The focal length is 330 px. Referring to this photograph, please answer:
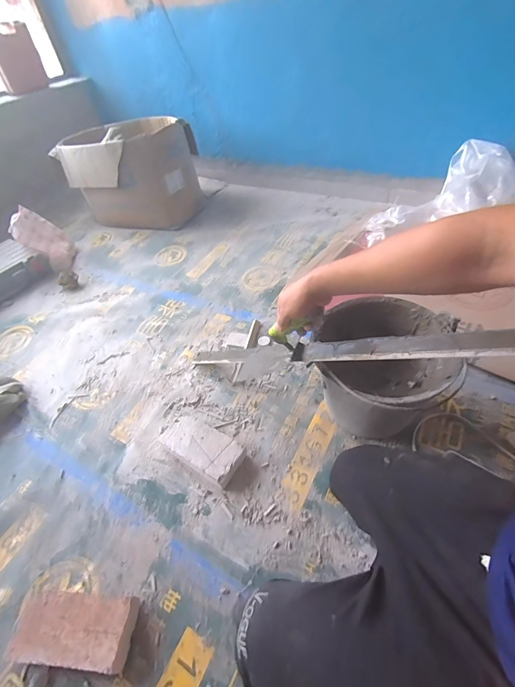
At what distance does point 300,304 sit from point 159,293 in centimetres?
92.8

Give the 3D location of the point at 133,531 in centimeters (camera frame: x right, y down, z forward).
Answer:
(-28.2, 42.8, 74.3)

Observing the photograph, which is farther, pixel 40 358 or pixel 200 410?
pixel 40 358

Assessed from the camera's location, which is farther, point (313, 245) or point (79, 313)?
point (313, 245)

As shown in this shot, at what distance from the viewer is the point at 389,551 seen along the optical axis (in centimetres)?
49.8

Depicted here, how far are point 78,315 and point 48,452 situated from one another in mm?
583

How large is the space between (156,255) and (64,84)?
1.140 m

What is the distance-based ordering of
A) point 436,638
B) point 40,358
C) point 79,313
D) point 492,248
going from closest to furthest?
point 492,248
point 436,638
point 40,358
point 79,313

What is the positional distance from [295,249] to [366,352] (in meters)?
0.966

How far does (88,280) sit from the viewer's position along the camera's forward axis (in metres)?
1.430

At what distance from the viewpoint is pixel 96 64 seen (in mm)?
1784

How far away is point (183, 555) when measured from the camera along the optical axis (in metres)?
0.699

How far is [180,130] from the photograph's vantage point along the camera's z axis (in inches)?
59.27

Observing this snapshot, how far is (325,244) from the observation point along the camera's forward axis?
146.7cm

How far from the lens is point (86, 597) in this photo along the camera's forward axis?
62.9 cm

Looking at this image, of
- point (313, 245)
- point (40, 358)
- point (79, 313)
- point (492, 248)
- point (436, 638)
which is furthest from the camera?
point (313, 245)

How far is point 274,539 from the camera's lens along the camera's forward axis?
0.702 m

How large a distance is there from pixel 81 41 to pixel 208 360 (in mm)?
1966

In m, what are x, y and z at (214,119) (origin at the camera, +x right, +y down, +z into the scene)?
(-0.224, -1.172, 1.709)

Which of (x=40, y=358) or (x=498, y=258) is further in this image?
(x=40, y=358)

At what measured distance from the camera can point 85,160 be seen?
1456mm

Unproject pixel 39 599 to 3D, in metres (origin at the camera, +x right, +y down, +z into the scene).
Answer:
(-0.428, 0.503, 0.641)

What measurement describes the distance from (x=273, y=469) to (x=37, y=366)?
0.885m
